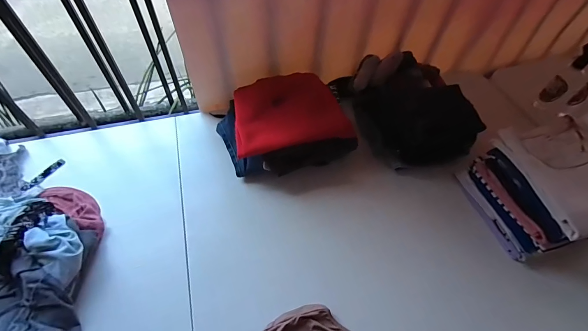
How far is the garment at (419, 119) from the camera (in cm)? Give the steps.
Opposite edges: (372, 151), (469, 100)
Real size ≈ 25.7 cm
Size in pixels = √((469 − 372)² + (151 − 100)²) = 110 px
Focal length ≈ 300 px
Depth = focal length × real size / size in pixels = 300 × 25.7 / 110 = 70.1 cm
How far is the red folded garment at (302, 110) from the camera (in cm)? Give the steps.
Opposite edges: (236, 142), (351, 122)
Real size ≈ 26.0 cm
Size in pixels = √((351 − 236)² + (142 − 122)²) = 117 px
Depth = focal length × real size / size in pixels = 300 × 26.0 / 117 = 66.7 cm
